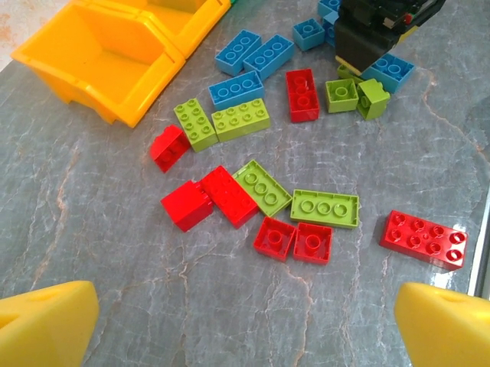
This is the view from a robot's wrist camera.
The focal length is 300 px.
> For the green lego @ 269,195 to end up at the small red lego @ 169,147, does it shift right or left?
Left
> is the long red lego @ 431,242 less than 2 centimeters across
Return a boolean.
False
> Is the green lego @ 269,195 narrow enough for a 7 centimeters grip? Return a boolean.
True
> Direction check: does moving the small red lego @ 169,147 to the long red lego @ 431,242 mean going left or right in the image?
Right
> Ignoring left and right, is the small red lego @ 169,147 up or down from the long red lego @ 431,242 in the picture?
Up
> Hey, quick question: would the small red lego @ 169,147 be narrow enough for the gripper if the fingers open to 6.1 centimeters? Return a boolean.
True
